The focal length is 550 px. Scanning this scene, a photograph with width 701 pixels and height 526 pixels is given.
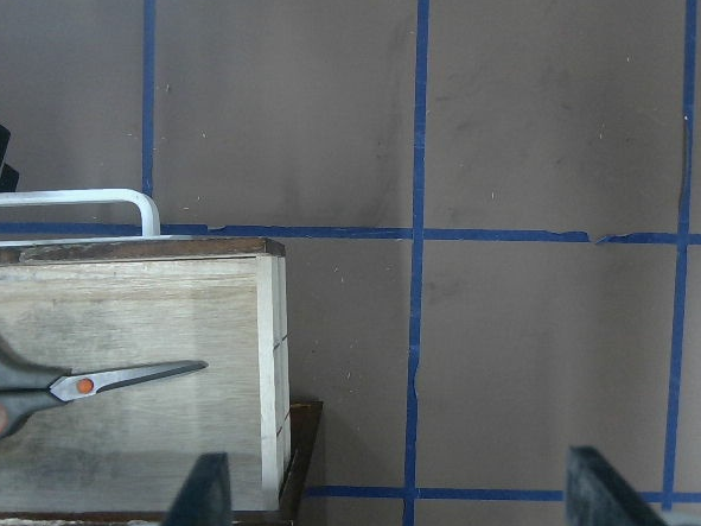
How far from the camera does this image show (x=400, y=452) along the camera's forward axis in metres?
0.511

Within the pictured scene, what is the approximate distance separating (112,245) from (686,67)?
49.5 centimetres

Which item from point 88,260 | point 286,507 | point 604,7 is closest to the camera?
point 286,507

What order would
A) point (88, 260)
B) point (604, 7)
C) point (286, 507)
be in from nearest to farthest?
point (286, 507) < point (88, 260) < point (604, 7)

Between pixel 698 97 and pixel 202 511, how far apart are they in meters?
0.541

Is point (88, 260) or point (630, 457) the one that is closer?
point (88, 260)

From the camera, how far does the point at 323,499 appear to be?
0.514 meters

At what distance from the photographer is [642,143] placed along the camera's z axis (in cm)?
49.1

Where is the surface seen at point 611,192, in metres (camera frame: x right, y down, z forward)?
(0.234, -0.063, 0.494)

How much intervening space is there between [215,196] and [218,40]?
137 millimetres

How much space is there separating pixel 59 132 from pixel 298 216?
22.8cm

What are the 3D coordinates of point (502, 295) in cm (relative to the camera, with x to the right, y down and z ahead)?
(13.8, 2.9, 50.1)

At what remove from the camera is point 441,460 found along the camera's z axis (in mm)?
511

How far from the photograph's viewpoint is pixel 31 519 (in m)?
0.298

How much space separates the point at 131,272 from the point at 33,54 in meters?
0.258

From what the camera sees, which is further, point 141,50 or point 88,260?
point 141,50

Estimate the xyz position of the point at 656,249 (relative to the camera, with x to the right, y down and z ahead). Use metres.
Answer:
(0.277, -0.012, 0.497)

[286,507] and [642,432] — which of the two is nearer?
[286,507]

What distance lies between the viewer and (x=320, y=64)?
48.9cm

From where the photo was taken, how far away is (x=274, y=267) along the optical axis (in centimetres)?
35.8

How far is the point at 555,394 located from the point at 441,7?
0.363m

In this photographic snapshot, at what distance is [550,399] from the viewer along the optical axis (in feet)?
1.662

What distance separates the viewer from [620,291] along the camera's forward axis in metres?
0.499
